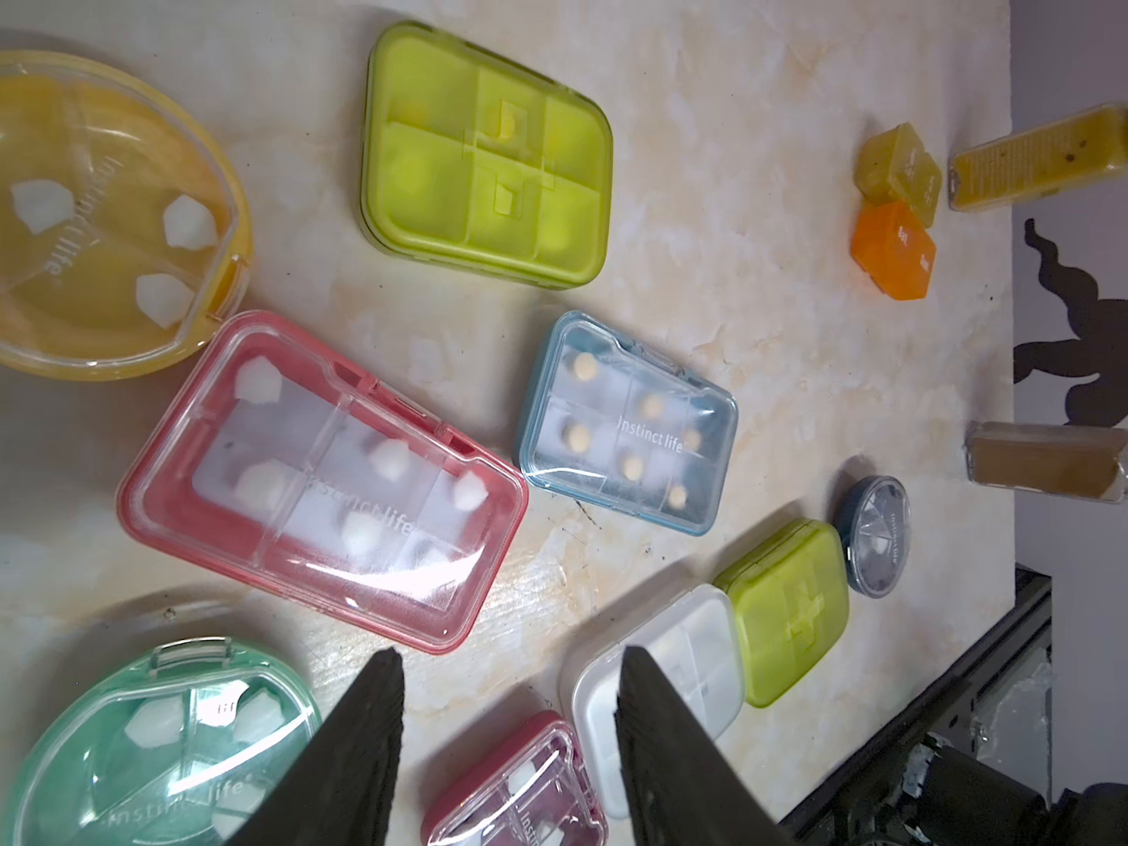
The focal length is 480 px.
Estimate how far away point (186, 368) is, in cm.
14.6
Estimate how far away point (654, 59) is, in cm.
23.0
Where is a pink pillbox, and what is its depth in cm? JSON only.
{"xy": [326, 480], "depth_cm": 14.9}
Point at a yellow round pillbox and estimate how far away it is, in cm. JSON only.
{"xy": [53, 213], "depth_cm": 12.4}
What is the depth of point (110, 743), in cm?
13.0
